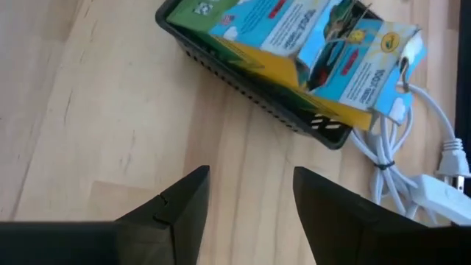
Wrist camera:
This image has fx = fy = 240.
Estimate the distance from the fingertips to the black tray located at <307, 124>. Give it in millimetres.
Around 82 mm
